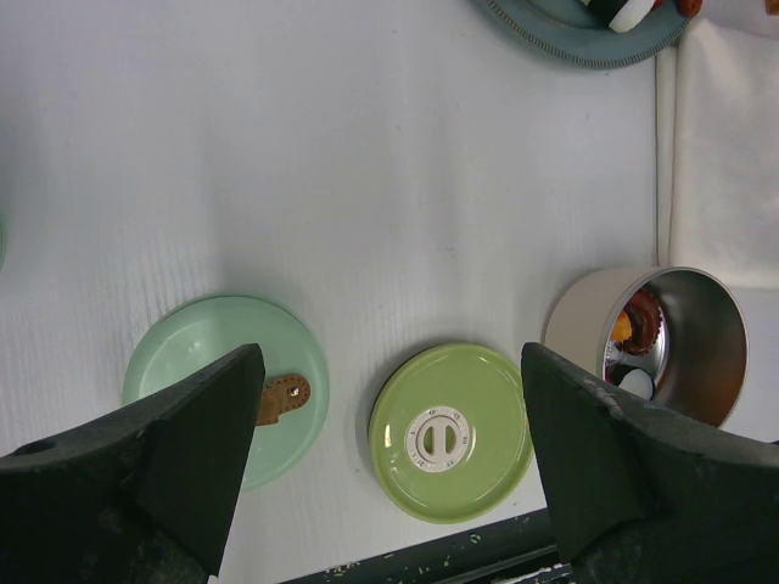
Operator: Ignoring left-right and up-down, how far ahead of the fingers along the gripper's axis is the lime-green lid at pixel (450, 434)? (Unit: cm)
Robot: The gripper's remaining advance to be level with the lime-green lid at pixel (450, 434) is 4.1 cm.
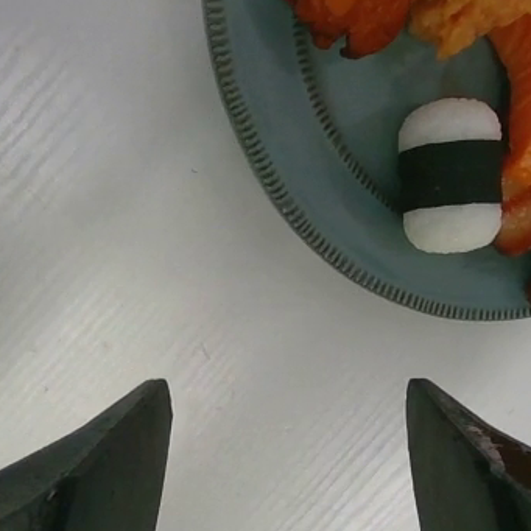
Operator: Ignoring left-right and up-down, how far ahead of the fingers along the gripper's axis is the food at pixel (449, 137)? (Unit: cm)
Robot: The gripper's remaining advance to be level with the food at pixel (449, 137) is 8.1 cm.
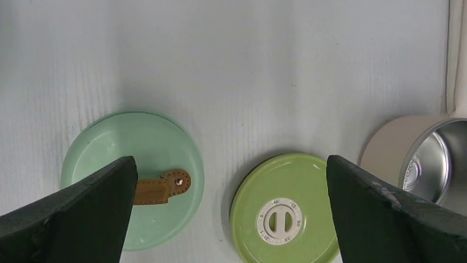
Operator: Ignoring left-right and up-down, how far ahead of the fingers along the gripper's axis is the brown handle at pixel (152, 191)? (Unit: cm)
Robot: The gripper's remaining advance to be level with the brown handle at pixel (152, 191) is 3.6 cm.
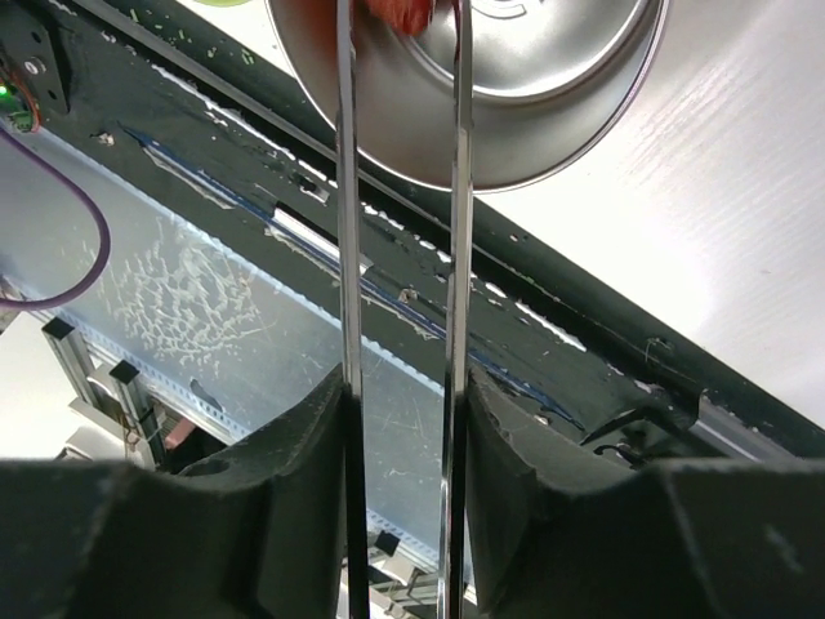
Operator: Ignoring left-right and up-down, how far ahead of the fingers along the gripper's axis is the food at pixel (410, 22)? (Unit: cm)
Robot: The gripper's remaining advance to be level with the food at pixel (410, 22) is 11.3 cm.
